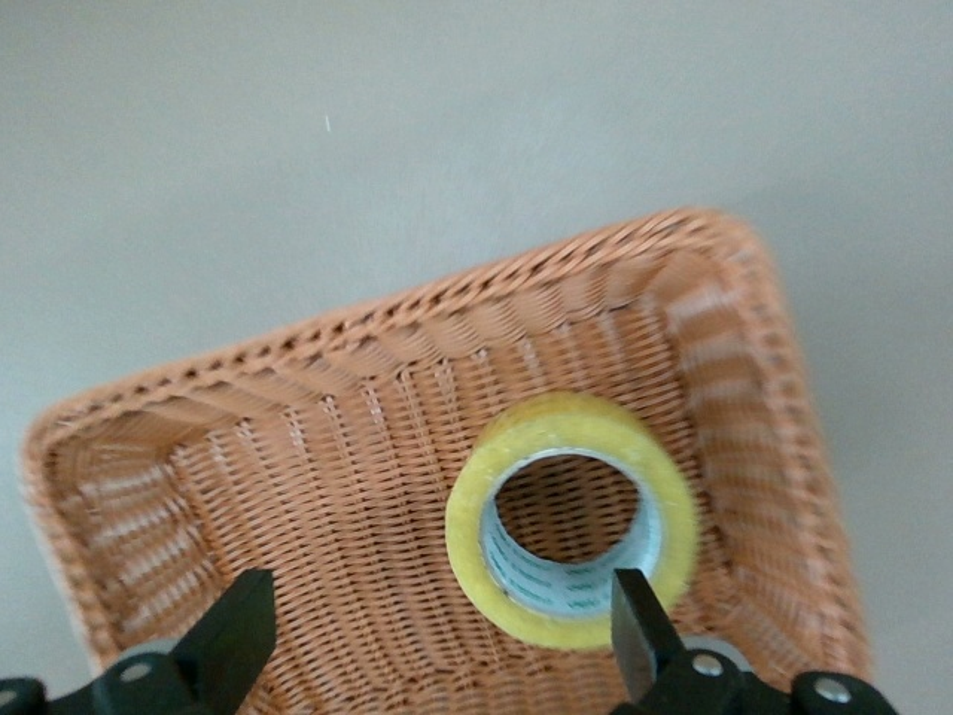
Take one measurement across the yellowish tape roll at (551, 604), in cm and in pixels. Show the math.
Actual size: about 11.0 cm
Edge pixels: (460, 586), (669, 458)
Size in the image = sqrt((669 - 460)^2 + (586 - 458)^2) = 245 px
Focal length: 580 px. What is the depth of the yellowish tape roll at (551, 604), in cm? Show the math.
Depth = focal length * actual size / size in the image = 580 * 11.0 / 245 = 26.0 cm
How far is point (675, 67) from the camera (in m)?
0.28
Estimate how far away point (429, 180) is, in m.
0.30
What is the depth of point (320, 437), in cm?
31.1
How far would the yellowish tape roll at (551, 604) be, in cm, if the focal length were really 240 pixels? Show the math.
Depth = focal length * actual size / size in the image = 240 * 11.0 / 245 = 10.8 cm
